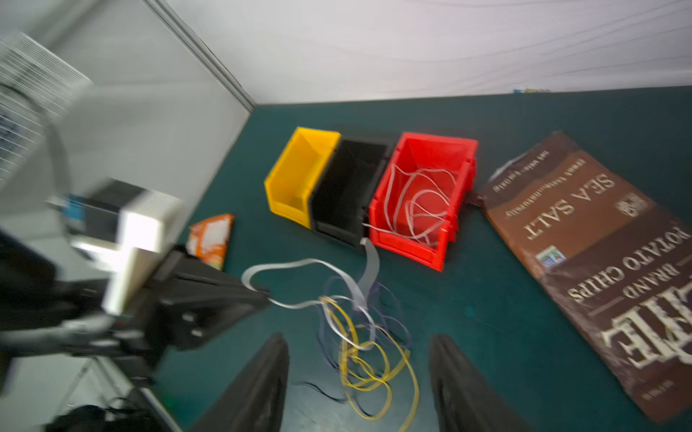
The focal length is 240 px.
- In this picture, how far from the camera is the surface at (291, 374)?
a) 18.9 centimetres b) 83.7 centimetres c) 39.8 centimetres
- c
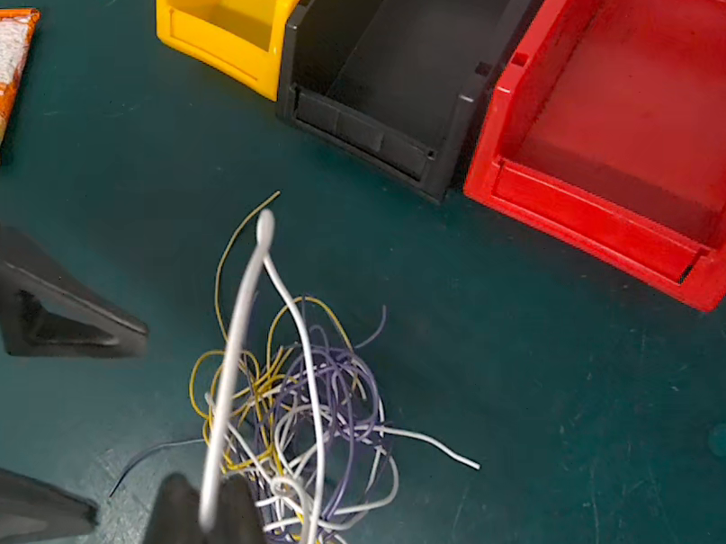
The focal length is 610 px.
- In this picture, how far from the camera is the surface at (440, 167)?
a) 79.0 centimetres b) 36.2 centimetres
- b
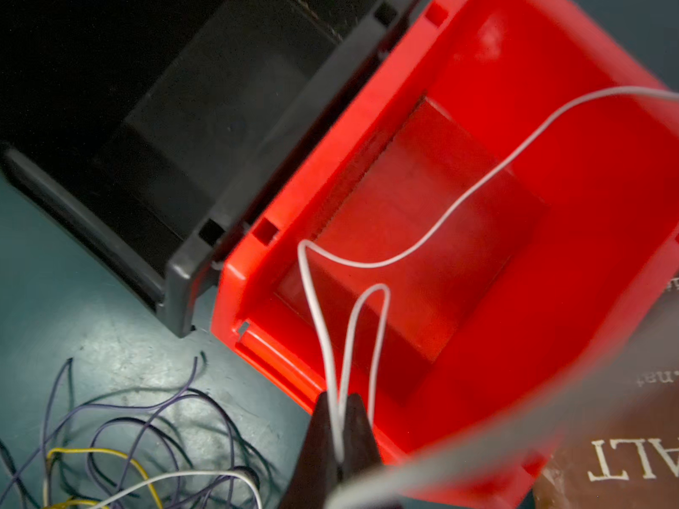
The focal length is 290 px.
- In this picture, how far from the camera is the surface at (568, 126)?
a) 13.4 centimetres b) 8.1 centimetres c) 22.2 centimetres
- a
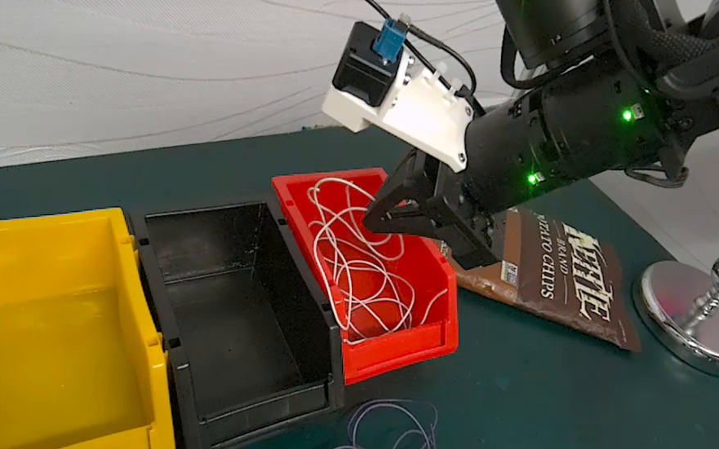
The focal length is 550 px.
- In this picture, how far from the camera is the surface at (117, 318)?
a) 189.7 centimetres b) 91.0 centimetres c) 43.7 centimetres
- c
